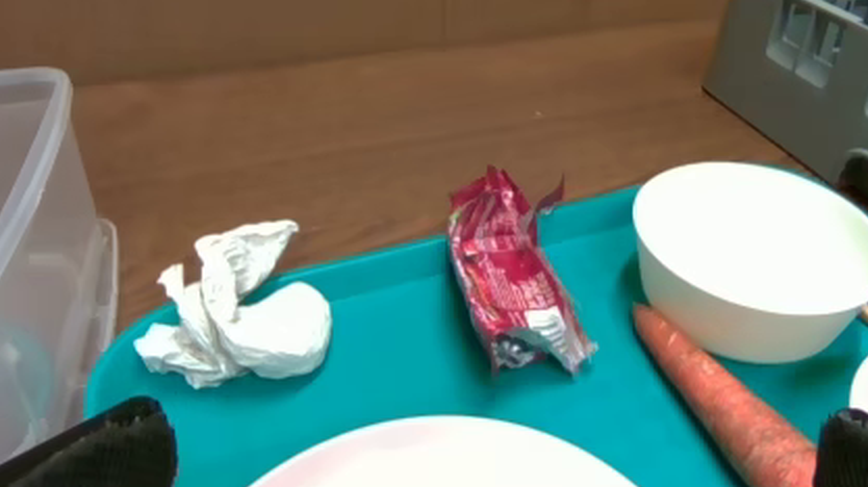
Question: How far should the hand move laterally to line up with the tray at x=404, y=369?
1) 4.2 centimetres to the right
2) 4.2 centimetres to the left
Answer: 2

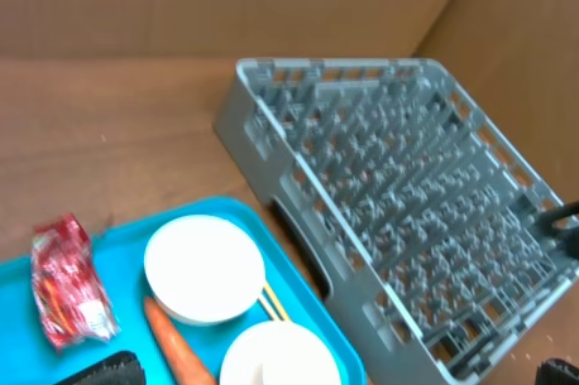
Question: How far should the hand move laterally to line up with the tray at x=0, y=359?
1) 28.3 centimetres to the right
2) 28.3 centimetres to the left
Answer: 2

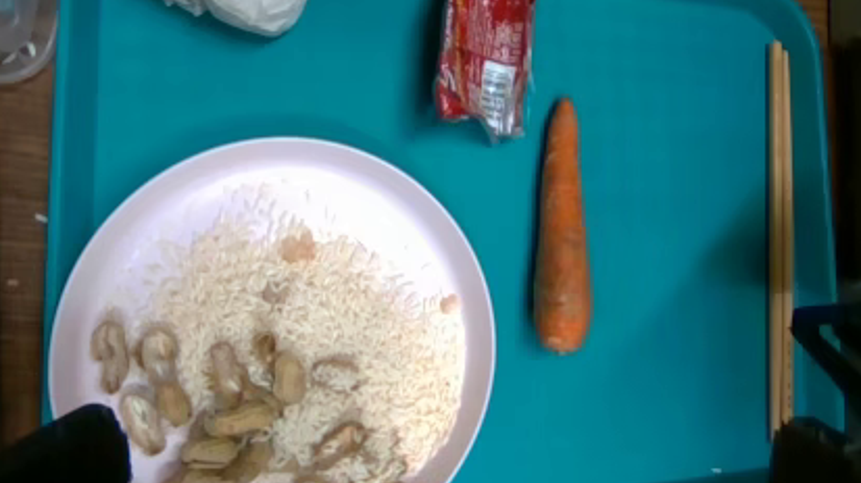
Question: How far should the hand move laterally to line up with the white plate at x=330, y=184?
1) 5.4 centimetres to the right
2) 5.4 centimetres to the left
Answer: 2

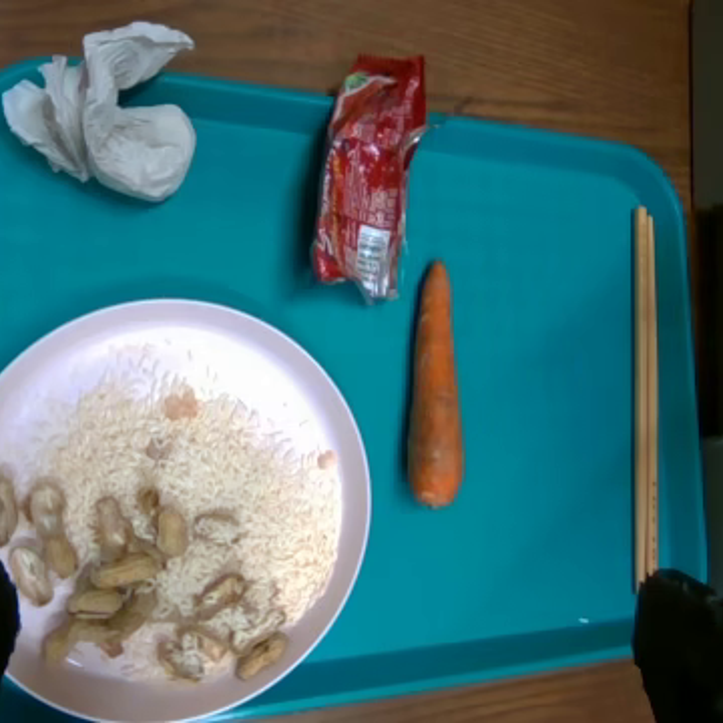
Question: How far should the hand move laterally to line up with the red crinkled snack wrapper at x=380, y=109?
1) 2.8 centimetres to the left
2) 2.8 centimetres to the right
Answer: 2

